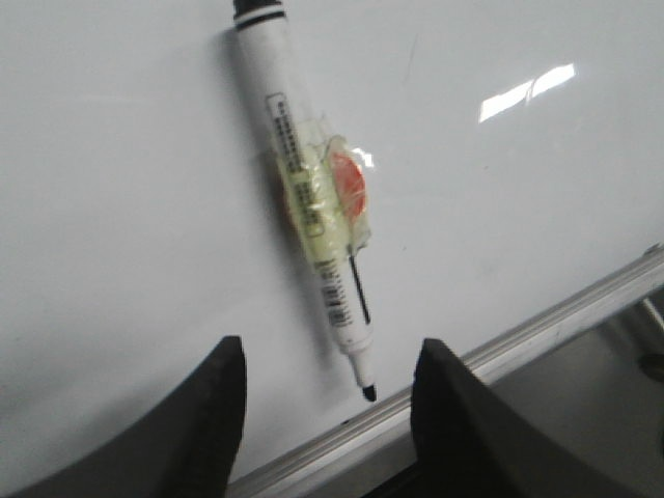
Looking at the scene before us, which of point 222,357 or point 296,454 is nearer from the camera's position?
point 222,357

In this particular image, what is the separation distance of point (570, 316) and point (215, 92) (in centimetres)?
17.6

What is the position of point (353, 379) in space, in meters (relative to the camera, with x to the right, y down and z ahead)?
(0.008, 0.057, 0.195)

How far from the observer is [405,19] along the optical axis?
17.8 centimetres

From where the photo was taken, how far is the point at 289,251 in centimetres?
17.8

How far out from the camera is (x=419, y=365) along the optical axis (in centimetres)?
11.0

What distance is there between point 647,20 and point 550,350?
147 mm

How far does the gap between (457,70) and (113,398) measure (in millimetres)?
163

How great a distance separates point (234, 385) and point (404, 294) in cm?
10.8

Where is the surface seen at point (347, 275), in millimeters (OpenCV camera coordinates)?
(5, 16, 170)

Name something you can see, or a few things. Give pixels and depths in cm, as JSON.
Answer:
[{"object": "rail", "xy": [540, 322], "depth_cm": 22.1}, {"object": "marker", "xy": [300, 197], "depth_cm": 15.6}]

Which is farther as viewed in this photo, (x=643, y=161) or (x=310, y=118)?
(x=643, y=161)

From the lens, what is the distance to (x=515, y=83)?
0.653ft

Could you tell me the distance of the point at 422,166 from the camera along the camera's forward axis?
190 millimetres

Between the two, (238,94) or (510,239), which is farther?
(510,239)

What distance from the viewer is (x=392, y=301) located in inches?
7.68

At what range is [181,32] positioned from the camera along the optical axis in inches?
6.07

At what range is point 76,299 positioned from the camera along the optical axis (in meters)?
0.156
